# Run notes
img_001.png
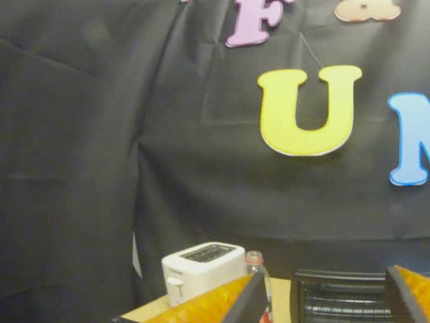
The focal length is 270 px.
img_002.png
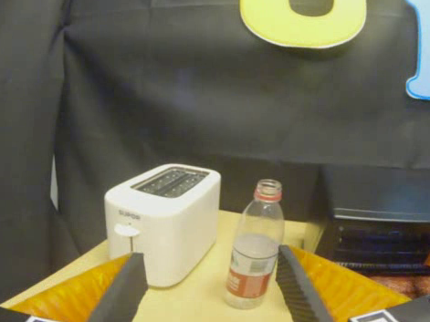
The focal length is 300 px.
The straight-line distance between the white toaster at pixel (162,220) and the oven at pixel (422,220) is 33.3 cm.
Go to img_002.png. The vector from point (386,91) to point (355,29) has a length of 17.6 cm.
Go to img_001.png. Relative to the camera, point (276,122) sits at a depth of 82.6 cm.
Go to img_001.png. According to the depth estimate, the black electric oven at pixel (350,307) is 44.7 cm from the camera.
